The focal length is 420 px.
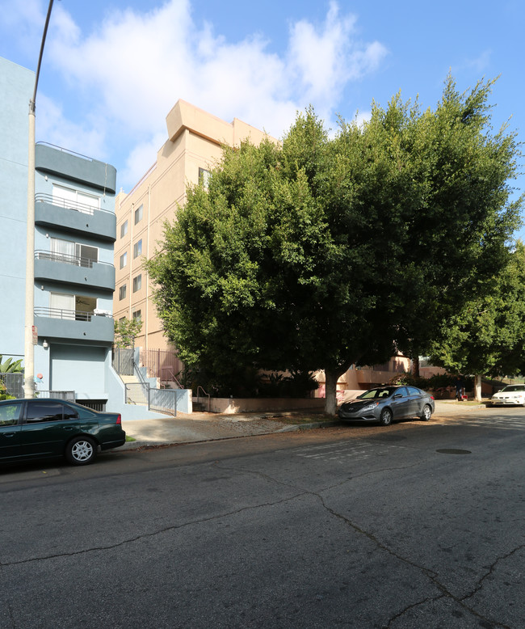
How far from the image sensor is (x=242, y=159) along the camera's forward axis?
51.0 ft

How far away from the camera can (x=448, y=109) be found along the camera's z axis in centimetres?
1356

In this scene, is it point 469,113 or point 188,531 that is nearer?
point 188,531

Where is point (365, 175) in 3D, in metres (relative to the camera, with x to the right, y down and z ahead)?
(2.95, -3.99, 12.04)

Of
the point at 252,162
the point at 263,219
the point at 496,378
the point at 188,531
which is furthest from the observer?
the point at 496,378

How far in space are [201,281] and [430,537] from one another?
10513 mm

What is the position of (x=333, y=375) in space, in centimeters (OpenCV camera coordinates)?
(291, 251, 1731)

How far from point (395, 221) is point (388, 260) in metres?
1.27

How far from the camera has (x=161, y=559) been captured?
3.91m

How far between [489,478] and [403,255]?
26.5 ft

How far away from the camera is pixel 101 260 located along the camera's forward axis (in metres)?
22.9

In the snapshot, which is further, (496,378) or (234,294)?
(496,378)

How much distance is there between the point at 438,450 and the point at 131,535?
24.7 feet

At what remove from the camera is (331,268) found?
12.3 meters

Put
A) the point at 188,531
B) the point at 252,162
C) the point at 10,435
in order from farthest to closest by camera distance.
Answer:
the point at 252,162 → the point at 10,435 → the point at 188,531

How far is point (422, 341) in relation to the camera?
55.1 ft

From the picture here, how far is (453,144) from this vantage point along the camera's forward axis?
40.7 ft

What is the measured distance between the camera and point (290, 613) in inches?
119

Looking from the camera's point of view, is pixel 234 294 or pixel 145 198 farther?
pixel 145 198

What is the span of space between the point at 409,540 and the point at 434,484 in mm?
2492

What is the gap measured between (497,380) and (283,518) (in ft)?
148

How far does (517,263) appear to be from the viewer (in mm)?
26266

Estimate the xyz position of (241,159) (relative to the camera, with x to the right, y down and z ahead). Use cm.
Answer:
(-76, -573, 1559)
